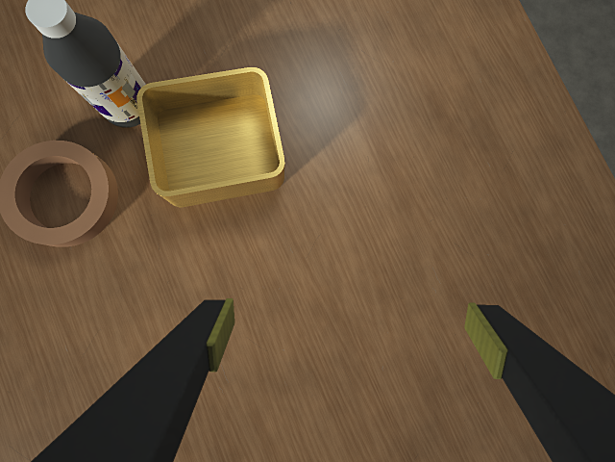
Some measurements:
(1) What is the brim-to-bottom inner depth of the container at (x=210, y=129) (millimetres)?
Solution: 49 millimetres
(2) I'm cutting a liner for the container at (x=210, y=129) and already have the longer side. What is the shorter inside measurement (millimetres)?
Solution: 109 millimetres
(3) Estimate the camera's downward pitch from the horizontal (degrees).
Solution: 81 deg
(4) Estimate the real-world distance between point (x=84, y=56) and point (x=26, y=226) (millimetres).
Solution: 187 millimetres
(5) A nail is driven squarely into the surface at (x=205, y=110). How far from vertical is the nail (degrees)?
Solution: 0 deg
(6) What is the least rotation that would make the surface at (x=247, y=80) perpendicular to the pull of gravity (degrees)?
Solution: 90 deg
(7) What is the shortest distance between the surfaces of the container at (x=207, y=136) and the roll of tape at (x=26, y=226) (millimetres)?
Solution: 51 millimetres
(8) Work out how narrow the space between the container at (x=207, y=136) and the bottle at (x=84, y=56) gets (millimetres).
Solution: 6 millimetres
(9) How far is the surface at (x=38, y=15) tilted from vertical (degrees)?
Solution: 90 deg
